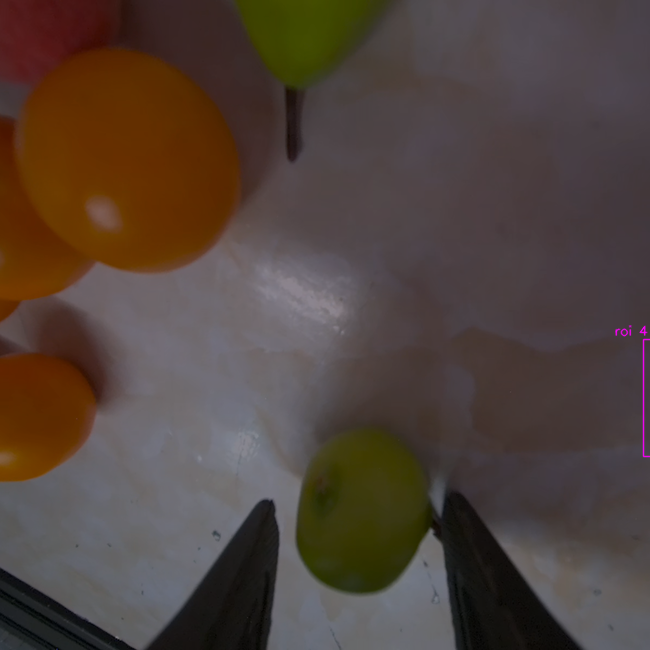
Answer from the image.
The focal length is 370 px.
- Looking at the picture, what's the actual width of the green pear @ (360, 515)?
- 2.9 cm
